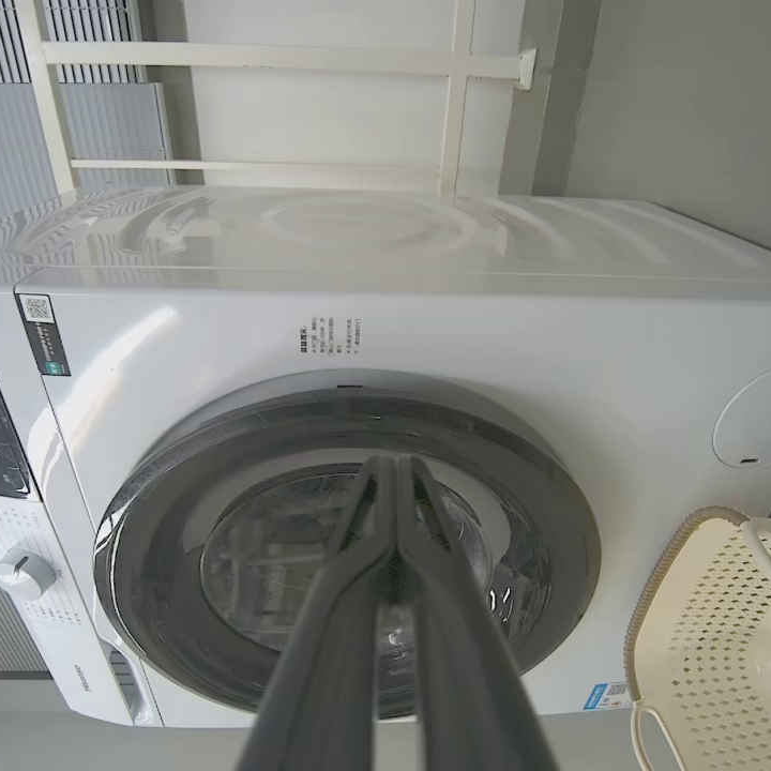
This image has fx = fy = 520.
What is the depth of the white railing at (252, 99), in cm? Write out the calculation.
True size: about 78.5 cm
Endpoints: (36, 99), (465, 99)
Size in the image = 465 - 36 = 429 px
Distance from the camera = focal length * true size / size in the image = 520 * 78.5 / 429 = 95.2 cm
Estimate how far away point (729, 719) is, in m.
0.516
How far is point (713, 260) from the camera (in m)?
0.459
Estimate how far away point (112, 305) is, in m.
0.370
